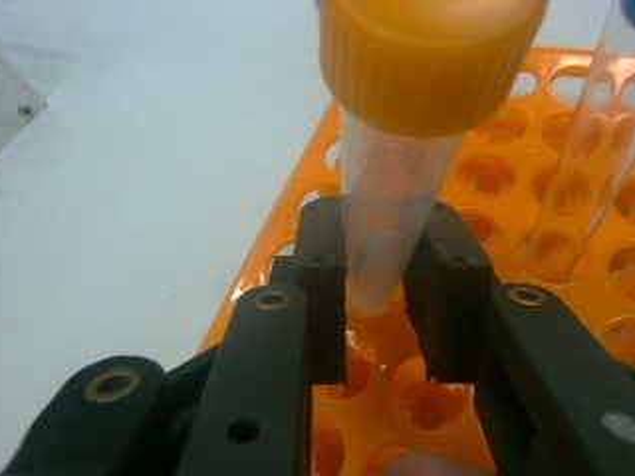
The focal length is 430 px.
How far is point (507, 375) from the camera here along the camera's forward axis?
0.070 metres

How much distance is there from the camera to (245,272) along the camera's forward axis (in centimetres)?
12.2

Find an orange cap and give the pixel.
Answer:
(429,48)

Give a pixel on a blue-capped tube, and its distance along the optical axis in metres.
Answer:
(606, 139), 0.079 metres

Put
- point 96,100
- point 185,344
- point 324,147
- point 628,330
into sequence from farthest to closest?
point 96,100 → point 185,344 → point 324,147 → point 628,330

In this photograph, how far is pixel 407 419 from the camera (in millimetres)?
100

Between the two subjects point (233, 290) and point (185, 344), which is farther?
point (185, 344)

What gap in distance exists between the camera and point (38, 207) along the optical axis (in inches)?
9.48

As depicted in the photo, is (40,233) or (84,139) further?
(84,139)

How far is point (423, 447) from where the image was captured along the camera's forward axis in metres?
0.095

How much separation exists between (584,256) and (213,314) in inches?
5.39

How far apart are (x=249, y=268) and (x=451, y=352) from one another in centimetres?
6.6

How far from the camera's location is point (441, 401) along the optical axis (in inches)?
4.05

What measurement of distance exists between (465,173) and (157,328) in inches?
5.38

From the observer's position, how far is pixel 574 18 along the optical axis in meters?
0.228

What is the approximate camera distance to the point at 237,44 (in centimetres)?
28.5

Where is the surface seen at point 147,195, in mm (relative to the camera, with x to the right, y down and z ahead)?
(-87, -22, 228)

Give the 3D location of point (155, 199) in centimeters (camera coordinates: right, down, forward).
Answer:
(-8.2, -2.0, 22.5)
